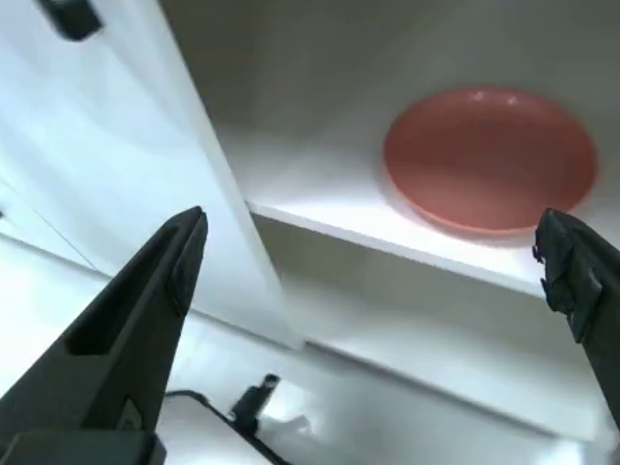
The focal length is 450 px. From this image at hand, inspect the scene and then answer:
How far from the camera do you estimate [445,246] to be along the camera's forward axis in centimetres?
31.1

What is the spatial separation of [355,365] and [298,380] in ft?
0.29

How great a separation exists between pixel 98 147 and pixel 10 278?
0.69 metres

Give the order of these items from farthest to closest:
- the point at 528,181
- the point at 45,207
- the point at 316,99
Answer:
the point at 45,207
the point at 316,99
the point at 528,181

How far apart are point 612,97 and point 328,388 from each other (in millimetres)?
510

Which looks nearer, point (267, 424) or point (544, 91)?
point (544, 91)

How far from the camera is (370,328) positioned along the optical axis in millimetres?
568

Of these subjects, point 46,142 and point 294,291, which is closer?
point 46,142

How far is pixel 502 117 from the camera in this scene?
36.0cm

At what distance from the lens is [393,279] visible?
592 millimetres

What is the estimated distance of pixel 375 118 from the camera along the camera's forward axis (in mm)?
389

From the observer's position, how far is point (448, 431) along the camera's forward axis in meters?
0.58

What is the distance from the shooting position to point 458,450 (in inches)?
22.43

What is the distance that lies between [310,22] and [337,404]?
0.51m

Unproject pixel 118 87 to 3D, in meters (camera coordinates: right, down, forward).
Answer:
(-0.117, -0.089, 0.278)

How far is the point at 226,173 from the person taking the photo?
349 mm

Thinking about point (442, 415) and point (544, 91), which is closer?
point (544, 91)

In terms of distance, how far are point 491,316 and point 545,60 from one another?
303mm

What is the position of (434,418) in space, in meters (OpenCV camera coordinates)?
(0.172, 0.258, 0.597)

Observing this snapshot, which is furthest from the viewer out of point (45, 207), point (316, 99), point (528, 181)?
point (45, 207)

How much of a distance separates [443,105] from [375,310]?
29.5 centimetres

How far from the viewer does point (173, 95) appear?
0.878ft

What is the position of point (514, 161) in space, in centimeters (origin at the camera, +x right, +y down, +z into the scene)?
(15.9, -5.6, 33.1)
